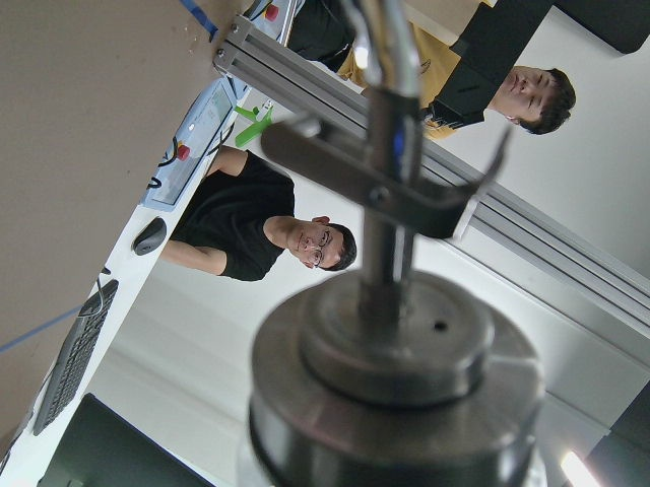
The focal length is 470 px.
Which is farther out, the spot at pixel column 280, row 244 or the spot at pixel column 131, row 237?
Farther: the spot at pixel column 280, row 244
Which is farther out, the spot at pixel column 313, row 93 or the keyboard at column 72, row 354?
Farther: the keyboard at column 72, row 354
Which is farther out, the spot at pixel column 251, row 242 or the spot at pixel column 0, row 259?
Farther: the spot at pixel column 251, row 242
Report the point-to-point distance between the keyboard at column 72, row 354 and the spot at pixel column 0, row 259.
28.5 inches or so.
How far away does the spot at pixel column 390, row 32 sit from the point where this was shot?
It's 5.6 inches away.
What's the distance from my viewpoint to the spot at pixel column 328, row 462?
The camera is 5.1 inches from the spot at pixel column 328, row 462.
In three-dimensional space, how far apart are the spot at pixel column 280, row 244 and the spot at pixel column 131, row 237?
About 30.1 inches, straight-line.
